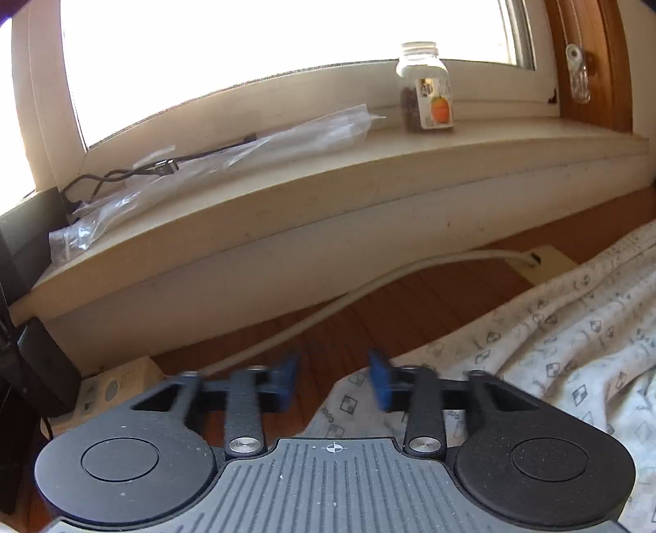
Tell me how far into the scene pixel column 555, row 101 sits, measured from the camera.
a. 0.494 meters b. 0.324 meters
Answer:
b. 0.324 meters
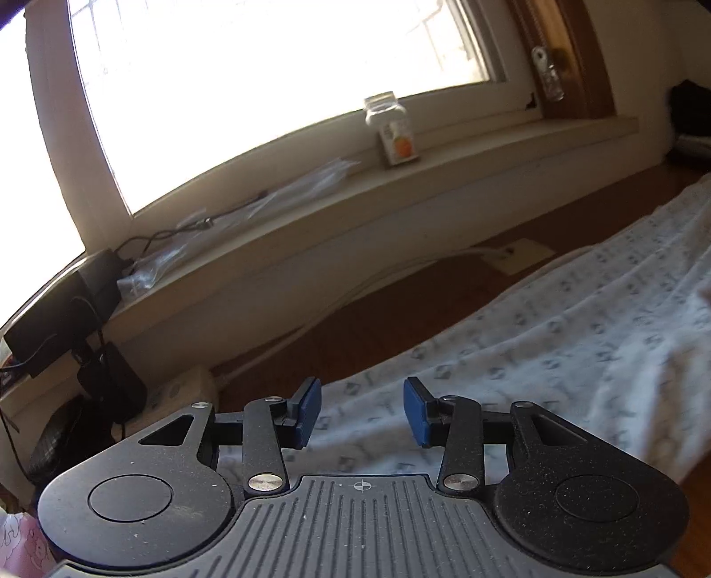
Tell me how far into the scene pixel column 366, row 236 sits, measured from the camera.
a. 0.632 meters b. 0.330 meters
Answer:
b. 0.330 meters
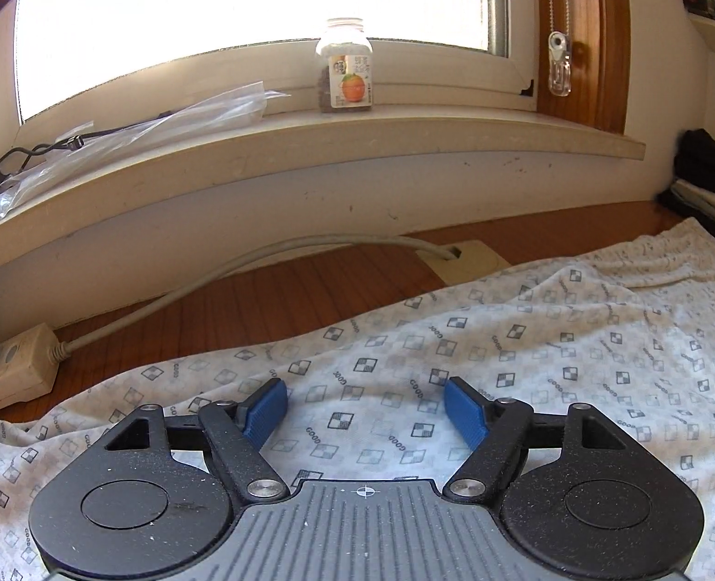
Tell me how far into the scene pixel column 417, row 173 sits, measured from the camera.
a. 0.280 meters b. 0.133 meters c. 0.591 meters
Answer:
a. 0.280 meters
